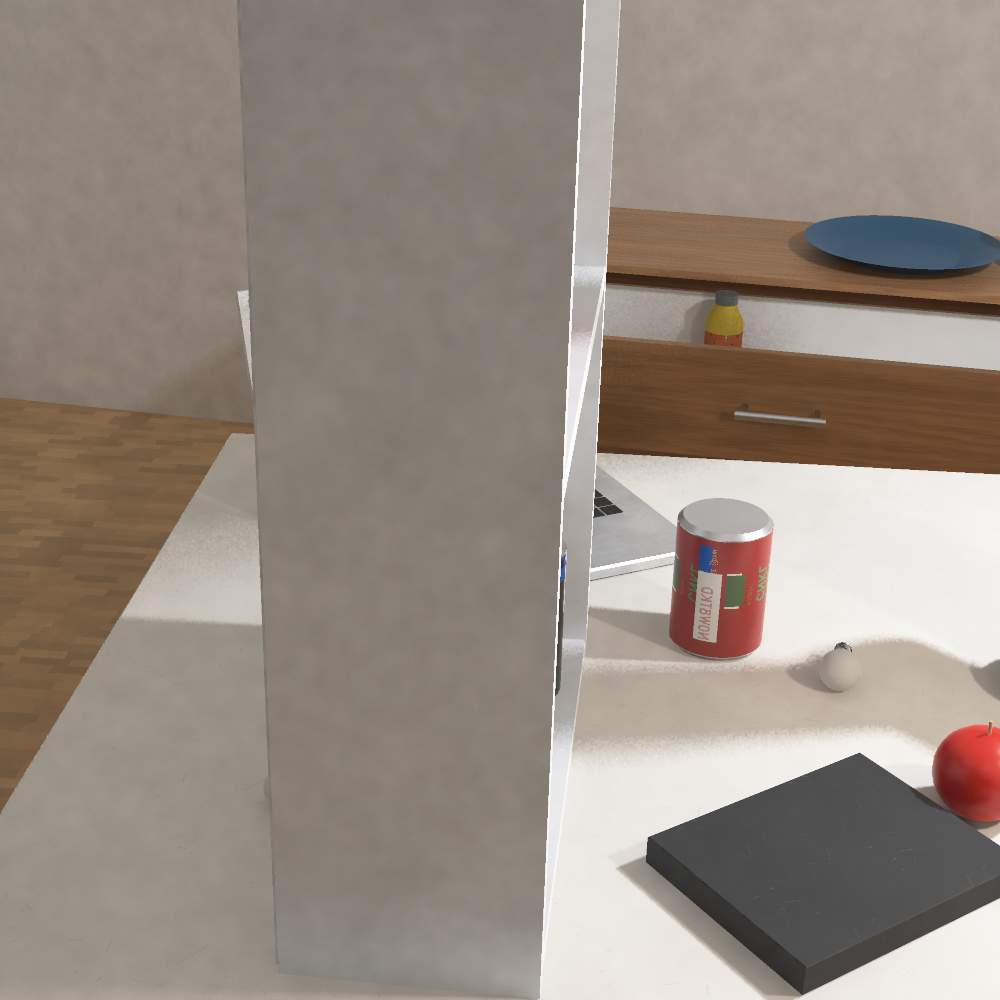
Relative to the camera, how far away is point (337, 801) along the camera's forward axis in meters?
0.89

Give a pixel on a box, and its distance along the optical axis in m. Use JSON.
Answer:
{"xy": [829, 869], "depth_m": 1.015}

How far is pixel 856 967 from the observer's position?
0.96 meters

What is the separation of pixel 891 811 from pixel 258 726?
0.45 m

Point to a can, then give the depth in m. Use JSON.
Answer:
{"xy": [720, 578], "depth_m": 1.253}

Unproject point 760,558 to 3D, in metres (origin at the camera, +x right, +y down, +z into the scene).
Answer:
(0.199, 0.045, 1.255)

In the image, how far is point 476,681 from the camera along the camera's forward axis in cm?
85.2

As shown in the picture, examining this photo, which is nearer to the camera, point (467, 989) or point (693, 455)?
point (467, 989)

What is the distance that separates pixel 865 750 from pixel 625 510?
0.40 meters

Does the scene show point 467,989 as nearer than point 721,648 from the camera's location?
Yes

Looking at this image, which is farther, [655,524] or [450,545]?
[655,524]

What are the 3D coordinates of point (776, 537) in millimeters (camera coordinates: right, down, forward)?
(251, 34, 1492)

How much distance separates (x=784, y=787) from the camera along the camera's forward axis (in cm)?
109.5

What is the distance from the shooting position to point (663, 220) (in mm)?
2372

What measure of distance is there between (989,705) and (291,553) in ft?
2.08

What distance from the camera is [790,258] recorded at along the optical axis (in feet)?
7.25

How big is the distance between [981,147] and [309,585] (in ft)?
8.43

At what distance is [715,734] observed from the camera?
1.19 m

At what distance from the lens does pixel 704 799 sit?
1.12 m
